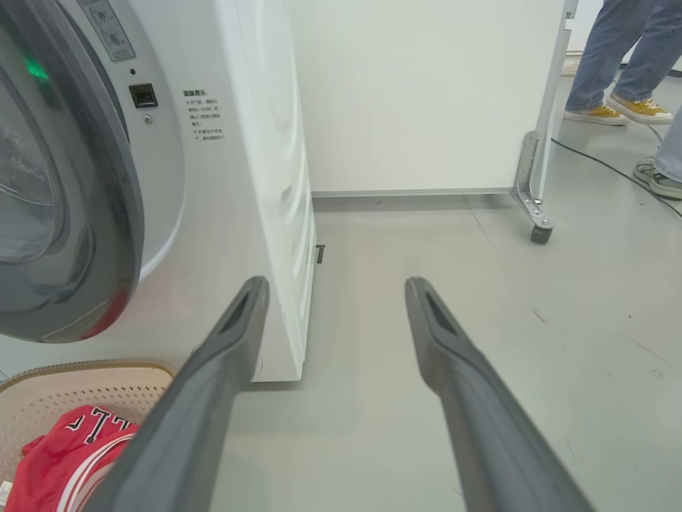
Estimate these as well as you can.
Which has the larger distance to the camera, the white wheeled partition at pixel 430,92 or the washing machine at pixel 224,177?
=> white wheeled partition
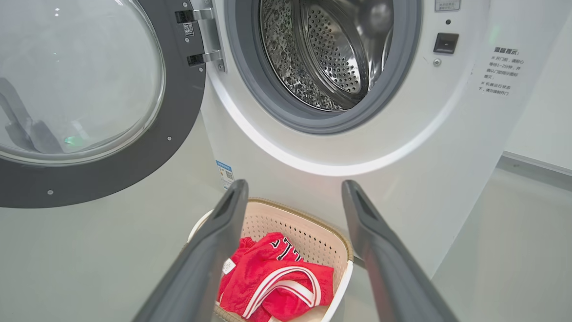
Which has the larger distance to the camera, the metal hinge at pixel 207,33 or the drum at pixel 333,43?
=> drum
